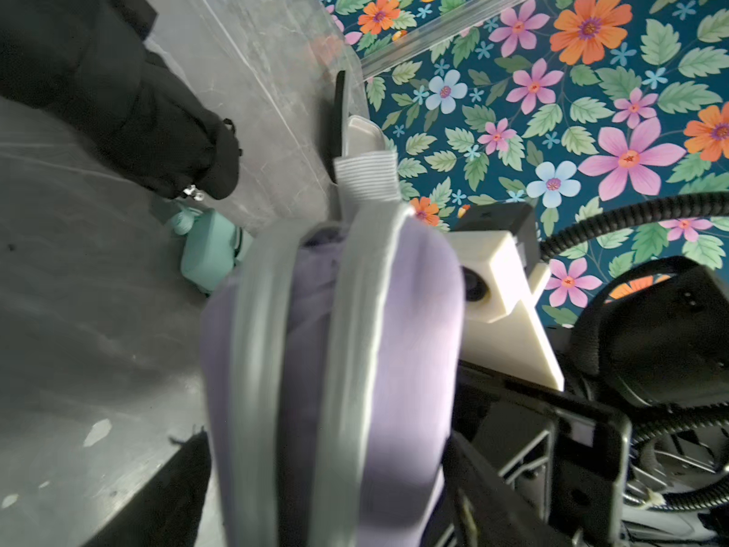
Input: Find the distance between the spot at (100, 176) and the camera. [centimetres]
Output: 16.2 centimeters
Input: Is the spot at (6, 117) located more distant from the camera compared to the spot at (182, 26)? Return a boolean.
Output: False
Input: Would you say the spot at (79, 141) sits under 30 centimeters away from the camera? Return a boolean.
Output: True
Input: Which object lies further away from the lens, the spot at (340, 54) or the spot at (325, 175)?
Output: The spot at (340, 54)
Input: Under 50 centimeters from the camera, the spot at (484, 114)? Return a boolean.
Output: False
